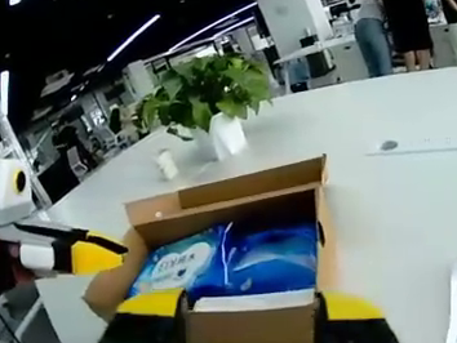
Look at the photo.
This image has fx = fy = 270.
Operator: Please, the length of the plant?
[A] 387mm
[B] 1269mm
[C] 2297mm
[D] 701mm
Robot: [A]
